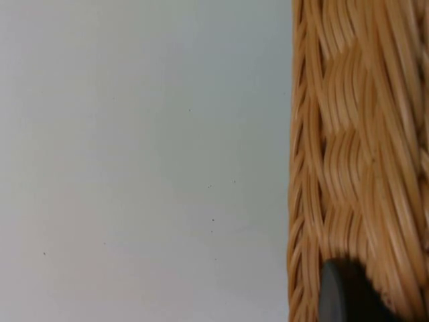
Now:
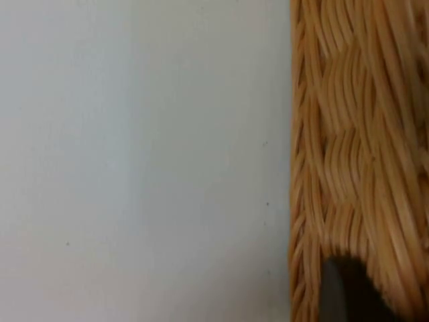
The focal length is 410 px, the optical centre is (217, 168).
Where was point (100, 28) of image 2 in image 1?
[120, 139]
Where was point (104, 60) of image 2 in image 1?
[122, 154]
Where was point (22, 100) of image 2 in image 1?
[85, 178]
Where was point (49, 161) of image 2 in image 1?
[98, 204]
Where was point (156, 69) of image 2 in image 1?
[148, 155]
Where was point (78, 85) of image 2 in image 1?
[110, 167]
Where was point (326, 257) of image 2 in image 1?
moved
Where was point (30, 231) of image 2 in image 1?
[91, 238]
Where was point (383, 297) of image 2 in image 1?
on the gripper
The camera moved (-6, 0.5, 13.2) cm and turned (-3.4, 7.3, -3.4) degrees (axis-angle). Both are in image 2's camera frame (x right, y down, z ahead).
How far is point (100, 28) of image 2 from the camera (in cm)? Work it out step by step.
Same point in image 1: (120, 139)
Lens distortion: small
Corrected for the turn = (120, 139) rotated by (3.4, -7.3, 3.4) degrees = (65, 105)
Parallax in y = 105 - 28 = 77 px
Pixels from centre = 105 - 168 = -63 px
Depth = (focal length * move down - pixels from centre * move ahead) / parallax = (410 * 0.5 - (-63) * 13.2) / 77 = (205 - (-831.6)) / 77 = 1036.6 / 77 = 13.5 cm
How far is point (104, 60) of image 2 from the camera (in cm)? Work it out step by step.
Same point in image 1: (122, 154)
Lens distortion: small
Corrected for the turn = (122, 154) rotated by (3.4, -7.3, 3.4) degrees = (66, 121)
Parallax in y = 121 - 60 = 61 px
Pixels from centre = 121 - 168 = -47 px
Depth = (focal length * move down - pixels from centre * move ahead) / parallax = (410 * 0.5 - (-47) * 13.2) / 61 = (205 - (-620.4)) / 61 = 825.4 / 61 = 13.5 cm
